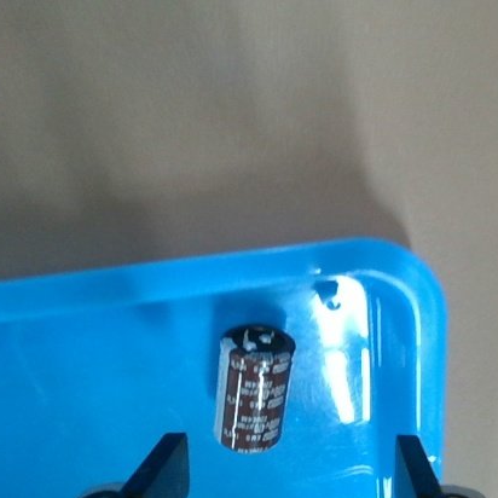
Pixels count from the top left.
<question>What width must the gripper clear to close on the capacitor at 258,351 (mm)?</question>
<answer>About 28 mm.</answer>
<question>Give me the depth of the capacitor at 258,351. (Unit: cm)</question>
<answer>About 18.4 cm.</answer>
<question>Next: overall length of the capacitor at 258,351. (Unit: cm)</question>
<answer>About 5.3 cm.</answer>
